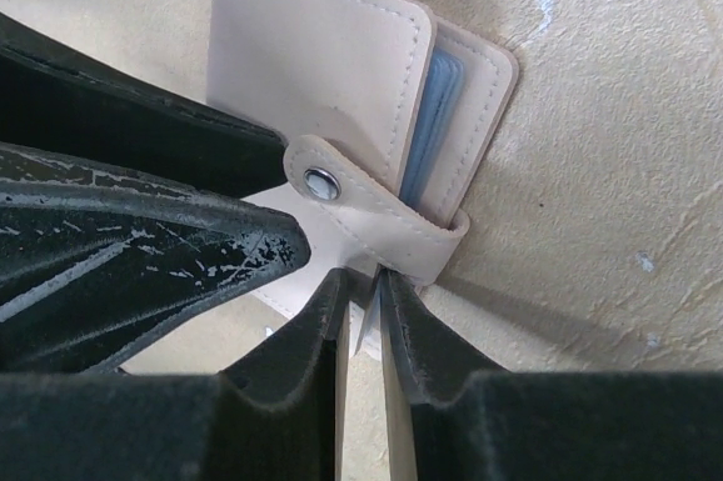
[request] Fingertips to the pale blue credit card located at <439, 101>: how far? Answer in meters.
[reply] Approximately 0.052m.
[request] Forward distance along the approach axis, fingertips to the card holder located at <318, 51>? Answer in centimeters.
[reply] Approximately 2.8cm.
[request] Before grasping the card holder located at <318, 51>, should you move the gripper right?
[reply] No.
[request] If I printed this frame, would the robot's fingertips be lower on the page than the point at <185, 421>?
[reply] No.
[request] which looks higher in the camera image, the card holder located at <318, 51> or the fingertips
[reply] The card holder located at <318, 51>.
